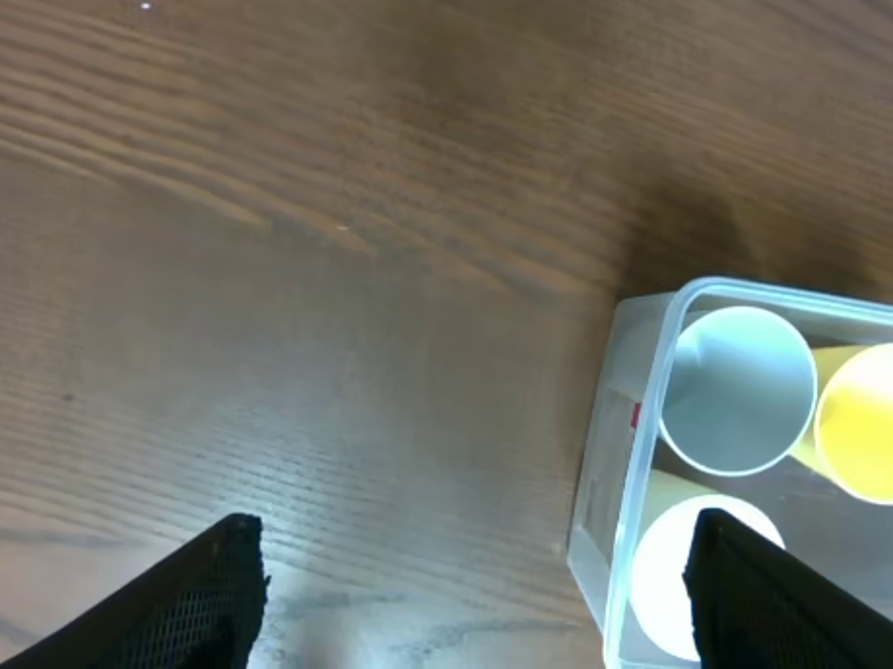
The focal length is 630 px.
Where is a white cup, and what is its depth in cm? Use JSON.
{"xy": [740, 394], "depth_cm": 32.6}
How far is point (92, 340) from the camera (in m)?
0.326
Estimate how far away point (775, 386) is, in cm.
30.2
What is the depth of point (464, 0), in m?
0.342
